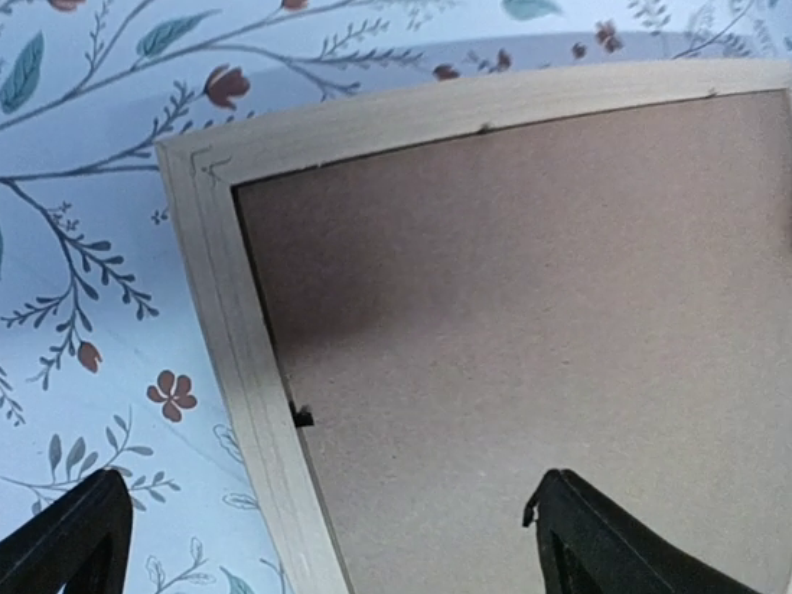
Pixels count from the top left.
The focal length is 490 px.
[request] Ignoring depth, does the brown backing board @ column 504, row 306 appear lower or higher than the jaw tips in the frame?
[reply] Higher.
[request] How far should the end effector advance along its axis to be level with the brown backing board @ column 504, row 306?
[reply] 0.068 m.
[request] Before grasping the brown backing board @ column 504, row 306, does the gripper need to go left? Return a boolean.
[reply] False
